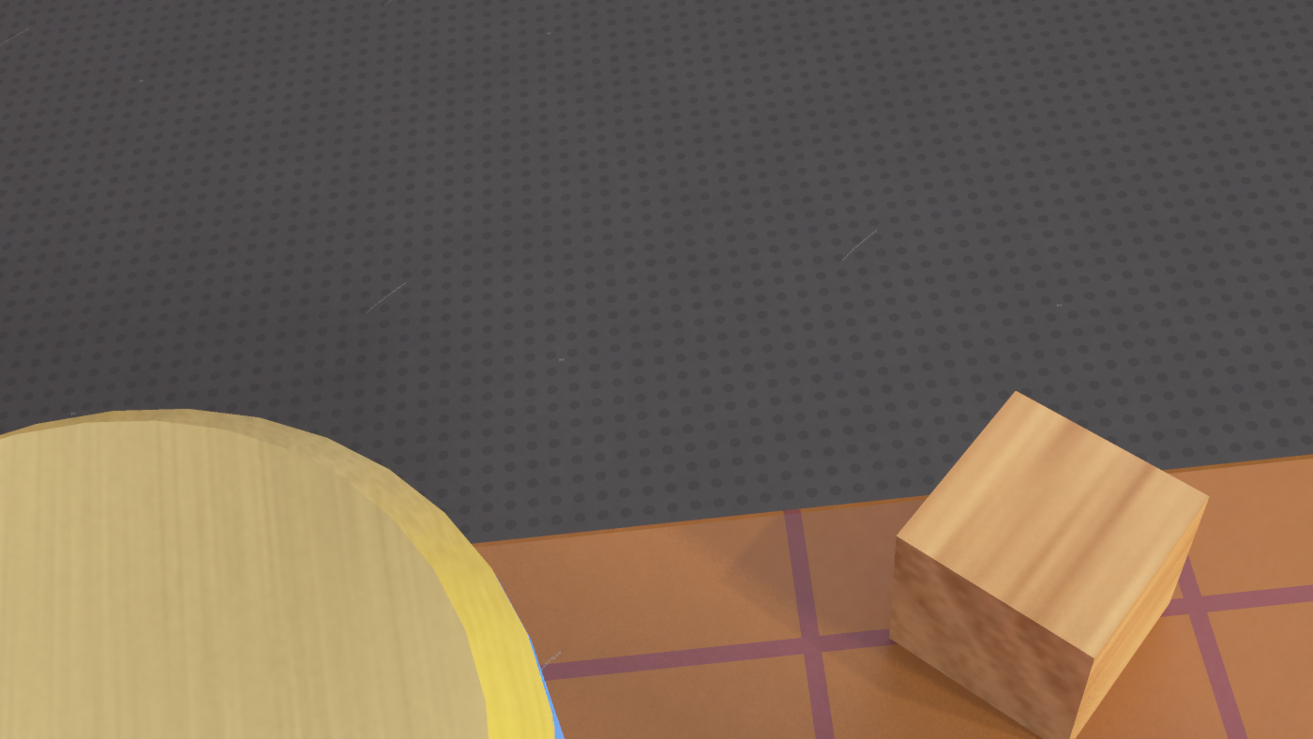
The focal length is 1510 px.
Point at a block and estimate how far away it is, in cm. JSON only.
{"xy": [1040, 566], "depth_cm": 19.6}
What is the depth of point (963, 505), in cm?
20.2
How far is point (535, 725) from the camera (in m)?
0.105
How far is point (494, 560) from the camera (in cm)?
23.8
